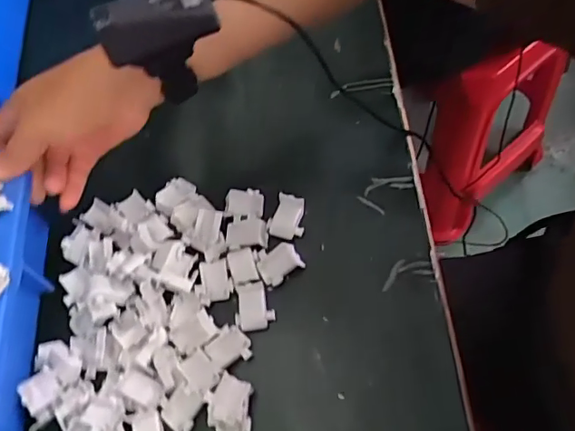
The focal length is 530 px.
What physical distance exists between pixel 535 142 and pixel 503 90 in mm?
323

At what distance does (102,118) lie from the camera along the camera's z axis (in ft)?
1.225

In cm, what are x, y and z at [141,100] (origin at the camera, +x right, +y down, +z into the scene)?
(-10.3, -8.0, 37.1)

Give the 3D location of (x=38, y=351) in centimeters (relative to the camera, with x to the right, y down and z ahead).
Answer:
(-18.1, 9.9, 38.4)

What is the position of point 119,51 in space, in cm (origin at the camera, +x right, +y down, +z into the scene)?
(-9.7, -9.5, 30.6)

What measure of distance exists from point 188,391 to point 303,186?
0.194 meters

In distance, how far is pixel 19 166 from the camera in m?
0.383

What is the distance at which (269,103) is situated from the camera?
49.8 cm

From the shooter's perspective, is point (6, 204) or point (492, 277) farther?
point (492, 277)

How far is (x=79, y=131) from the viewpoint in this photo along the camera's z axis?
1.242 feet

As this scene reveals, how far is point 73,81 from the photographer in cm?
34.8

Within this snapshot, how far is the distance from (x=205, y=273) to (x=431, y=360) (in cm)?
17.9

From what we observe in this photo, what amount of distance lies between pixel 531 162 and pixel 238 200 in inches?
42.58

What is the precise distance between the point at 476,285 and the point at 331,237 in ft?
0.631

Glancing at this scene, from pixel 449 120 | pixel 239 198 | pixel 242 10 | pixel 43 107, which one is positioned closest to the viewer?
pixel 242 10

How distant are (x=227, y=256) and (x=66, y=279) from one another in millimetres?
129

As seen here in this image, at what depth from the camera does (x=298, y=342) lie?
15.21 inches

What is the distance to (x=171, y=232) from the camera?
0.432 metres

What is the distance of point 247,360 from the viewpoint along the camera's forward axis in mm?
383

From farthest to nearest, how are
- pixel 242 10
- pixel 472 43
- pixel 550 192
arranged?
pixel 550 192
pixel 472 43
pixel 242 10

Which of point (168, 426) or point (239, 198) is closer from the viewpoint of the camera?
point (168, 426)

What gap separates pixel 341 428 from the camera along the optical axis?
14.07 inches
